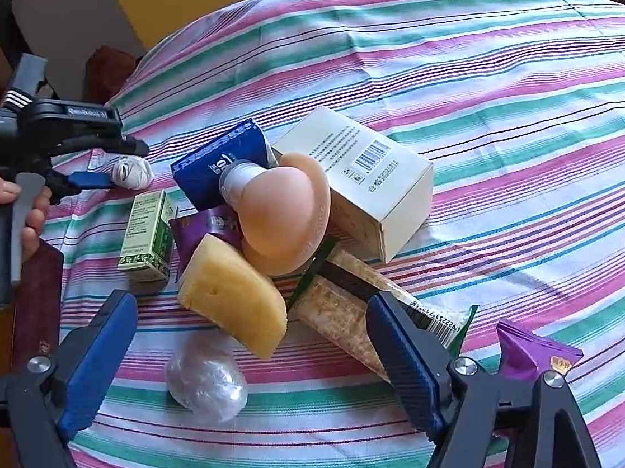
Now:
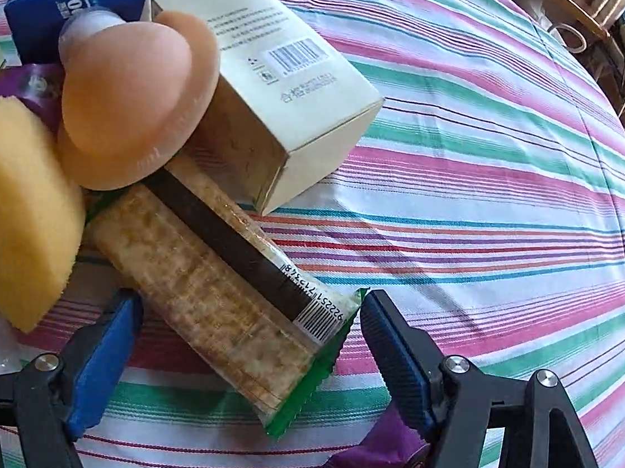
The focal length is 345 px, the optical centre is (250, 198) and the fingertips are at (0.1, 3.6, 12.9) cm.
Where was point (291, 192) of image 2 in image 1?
[400, 242]
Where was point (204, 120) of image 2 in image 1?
[330, 217]
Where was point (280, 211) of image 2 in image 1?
[397, 256]
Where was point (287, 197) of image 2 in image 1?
[399, 246]
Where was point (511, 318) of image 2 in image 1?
[594, 277]
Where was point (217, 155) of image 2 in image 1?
[346, 232]
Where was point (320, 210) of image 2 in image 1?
[424, 247]
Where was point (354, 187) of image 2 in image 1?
[444, 223]
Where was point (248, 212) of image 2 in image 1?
[375, 264]
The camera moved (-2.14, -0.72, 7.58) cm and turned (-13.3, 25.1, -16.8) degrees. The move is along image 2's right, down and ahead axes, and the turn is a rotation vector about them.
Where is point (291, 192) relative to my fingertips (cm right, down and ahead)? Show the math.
In image 1: (400, 242)
Lens distortion: too large to triangulate
Estimated depth ≈ 14.1 cm
Right of the camera = (x - centre x) * depth / focal length = (291 - 250) * 14.1 / 345 = 1.7 cm
Down from the camera = (y - centre y) * depth / focal length = (192 - 198) * 14.1 / 345 = -0.2 cm
Offset = (right, down, depth) - fingertips = (1.7, -0.2, 14.1) - (0.1, 3.6, 12.9) = (1.6, -3.8, 1.2) cm
Would the fingertips close on that exact spot? no
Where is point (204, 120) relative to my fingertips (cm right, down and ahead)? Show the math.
In image 1: (330, 217)
Lens distortion: too large to triangulate
Estimated depth ≈ 13.5 cm
Right of the camera = (x - centre x) * depth / focal length = (204 - 250) * 13.5 / 345 = -1.8 cm
Down from the camera = (y - centre y) * depth / focal length = (120 - 198) * 13.5 / 345 = -3.1 cm
Offset = (right, down, depth) - fingertips = (-1.8, -3.1, 13.5) - (0.1, 3.6, 12.9) = (-1.9, -6.7, 0.6) cm
Would the fingertips close on that exact spot? no
